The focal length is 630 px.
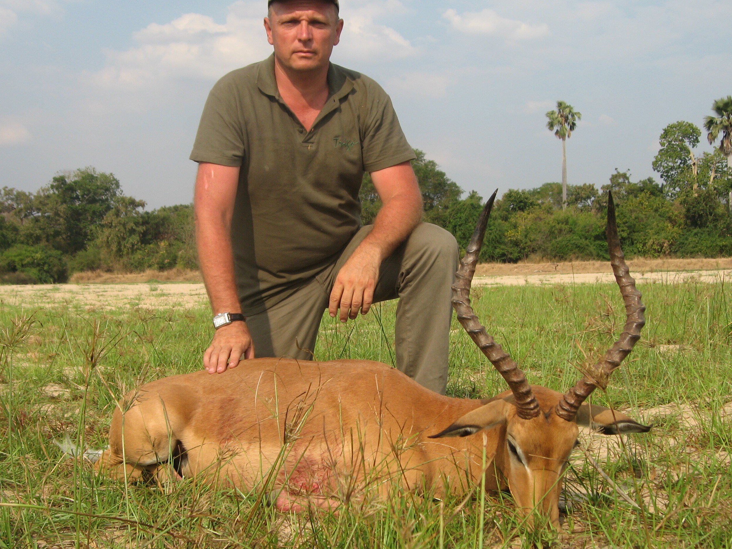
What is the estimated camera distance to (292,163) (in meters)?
4.75

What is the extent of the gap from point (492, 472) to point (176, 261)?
158ft

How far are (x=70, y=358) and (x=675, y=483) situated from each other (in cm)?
563

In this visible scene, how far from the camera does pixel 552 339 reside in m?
6.68

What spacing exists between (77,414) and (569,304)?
7363 mm

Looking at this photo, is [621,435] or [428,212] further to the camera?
[428,212]

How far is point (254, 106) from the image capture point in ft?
15.3

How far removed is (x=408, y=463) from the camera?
3027mm

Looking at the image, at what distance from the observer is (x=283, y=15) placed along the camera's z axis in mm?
4535

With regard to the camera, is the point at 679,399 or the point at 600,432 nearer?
the point at 600,432

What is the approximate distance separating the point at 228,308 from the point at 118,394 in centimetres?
121

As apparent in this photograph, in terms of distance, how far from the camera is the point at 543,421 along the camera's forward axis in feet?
9.31

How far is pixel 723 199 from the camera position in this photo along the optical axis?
38684mm

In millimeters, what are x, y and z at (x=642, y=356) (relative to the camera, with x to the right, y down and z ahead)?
(2454, 726, 5571)

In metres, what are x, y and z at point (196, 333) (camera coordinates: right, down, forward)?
(-2.26, 0.78, 8.43)

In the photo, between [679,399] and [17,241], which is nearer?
[679,399]

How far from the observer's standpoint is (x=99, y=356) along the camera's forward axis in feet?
8.12

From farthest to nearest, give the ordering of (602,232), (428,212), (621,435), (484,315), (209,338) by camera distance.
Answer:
1. (428,212)
2. (602,232)
3. (484,315)
4. (209,338)
5. (621,435)

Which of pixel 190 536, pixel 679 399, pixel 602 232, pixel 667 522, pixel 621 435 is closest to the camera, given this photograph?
pixel 190 536

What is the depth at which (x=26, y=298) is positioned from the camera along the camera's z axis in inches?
779

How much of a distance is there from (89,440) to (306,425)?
5.57ft

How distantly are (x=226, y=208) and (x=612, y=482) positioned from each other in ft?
9.90

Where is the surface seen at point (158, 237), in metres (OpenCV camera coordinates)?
(-18.76, -3.32, 57.44)
